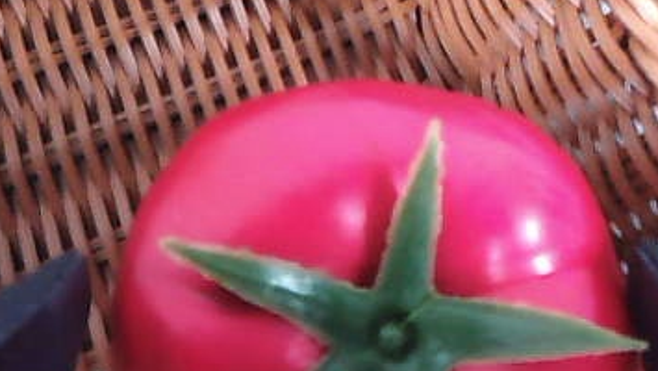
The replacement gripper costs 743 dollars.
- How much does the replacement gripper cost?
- The replacement gripper costs 743 dollars.
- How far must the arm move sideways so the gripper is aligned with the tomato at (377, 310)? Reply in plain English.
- I'd say 0.1 cm to the right.
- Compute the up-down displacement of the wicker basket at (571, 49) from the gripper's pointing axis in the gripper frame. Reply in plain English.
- 2.0 cm up.
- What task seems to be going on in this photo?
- A gripper seems to be either picking up a tomato from a woven surface or putting it down there.
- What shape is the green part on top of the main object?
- It is star-shaped, with long pointed arms spreading from a centre.
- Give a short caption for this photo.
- Shiny tomato on woven wicker
